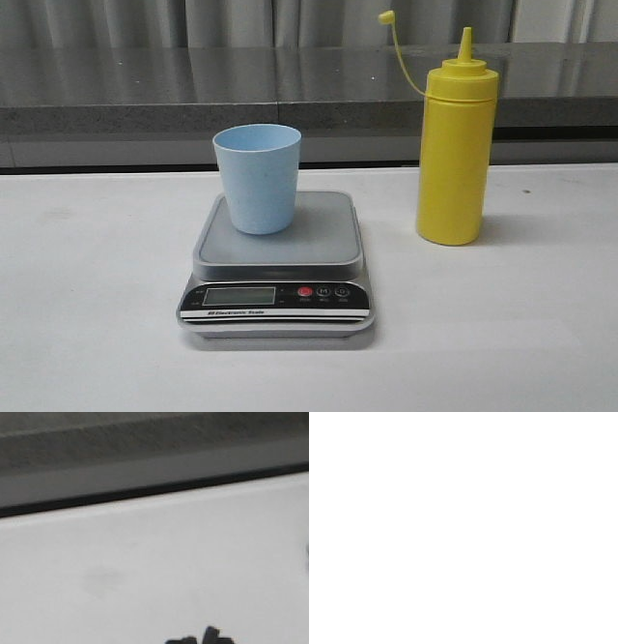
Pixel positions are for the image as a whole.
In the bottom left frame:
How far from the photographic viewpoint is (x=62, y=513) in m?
0.595

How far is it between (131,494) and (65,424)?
4.54 inches

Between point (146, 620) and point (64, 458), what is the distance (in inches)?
8.21

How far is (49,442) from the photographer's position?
0.550 meters

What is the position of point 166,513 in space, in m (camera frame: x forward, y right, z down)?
(0.583, 0.013, -0.016)

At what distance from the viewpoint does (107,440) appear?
558mm

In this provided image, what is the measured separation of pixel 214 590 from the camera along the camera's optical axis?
1.556ft

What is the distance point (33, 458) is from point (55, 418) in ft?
0.159

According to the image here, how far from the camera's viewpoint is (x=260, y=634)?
425 millimetres

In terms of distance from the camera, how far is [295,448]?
0.623 metres

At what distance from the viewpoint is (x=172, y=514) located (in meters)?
0.580

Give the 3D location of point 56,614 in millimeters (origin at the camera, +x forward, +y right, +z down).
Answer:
(465, -87, 77)

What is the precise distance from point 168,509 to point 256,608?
18.2 centimetres

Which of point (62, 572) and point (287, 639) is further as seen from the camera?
point (62, 572)

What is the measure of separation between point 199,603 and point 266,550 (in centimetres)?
10.2

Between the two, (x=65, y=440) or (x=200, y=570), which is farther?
(x=65, y=440)

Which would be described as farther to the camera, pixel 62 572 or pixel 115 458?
pixel 115 458

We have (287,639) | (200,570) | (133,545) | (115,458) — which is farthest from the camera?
(115,458)

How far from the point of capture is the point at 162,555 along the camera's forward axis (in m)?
0.522

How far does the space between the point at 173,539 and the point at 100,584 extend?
0.310ft

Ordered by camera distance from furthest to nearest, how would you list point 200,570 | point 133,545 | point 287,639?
1. point 133,545
2. point 200,570
3. point 287,639

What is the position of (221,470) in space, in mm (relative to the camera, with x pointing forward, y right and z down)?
(622, 81, -69)

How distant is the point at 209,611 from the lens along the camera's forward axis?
1.484ft
